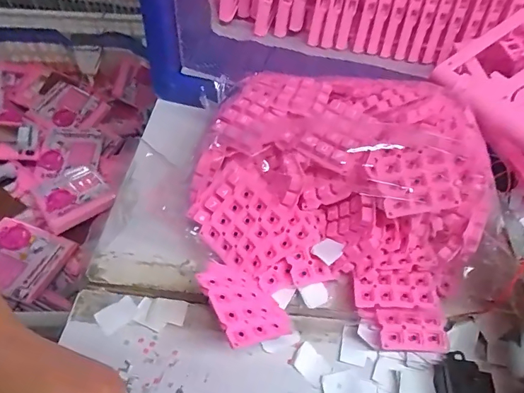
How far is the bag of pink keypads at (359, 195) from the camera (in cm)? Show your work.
Endpoints: (187, 212), (490, 212)
Physical span ≈ 24.8 cm
Apparent span = 490 − 187 = 303 px
Focal length ≈ 420 px
Distance from the camera = focal length × physical span ÷ apparent span = 420 × 24.8 ÷ 303 = 34.4 cm
